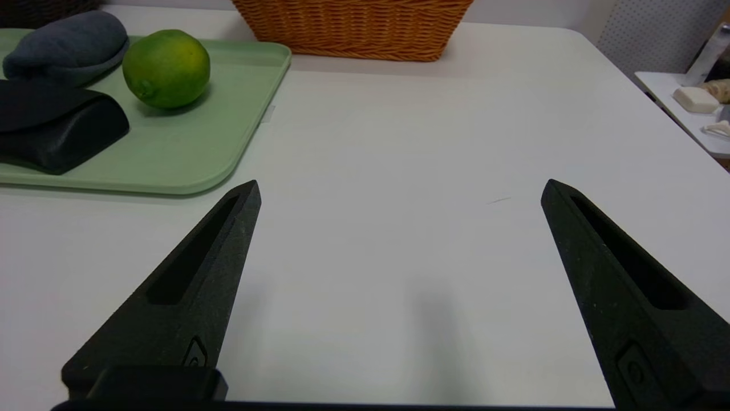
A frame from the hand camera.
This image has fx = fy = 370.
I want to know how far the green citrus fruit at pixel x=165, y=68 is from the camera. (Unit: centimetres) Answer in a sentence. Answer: The depth of the green citrus fruit at pixel x=165, y=68 is 30.0 cm.
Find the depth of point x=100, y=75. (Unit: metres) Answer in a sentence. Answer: Measured from the camera, point x=100, y=75 is 0.381 m away.
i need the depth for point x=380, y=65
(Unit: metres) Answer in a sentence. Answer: From the lens, point x=380, y=65 is about 0.431 m away.
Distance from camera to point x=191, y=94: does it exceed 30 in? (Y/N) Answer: N
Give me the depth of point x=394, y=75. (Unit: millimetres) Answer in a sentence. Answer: Looking through the camera, point x=394, y=75 is about 414 mm away.
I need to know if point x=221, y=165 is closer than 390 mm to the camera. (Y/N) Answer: Y
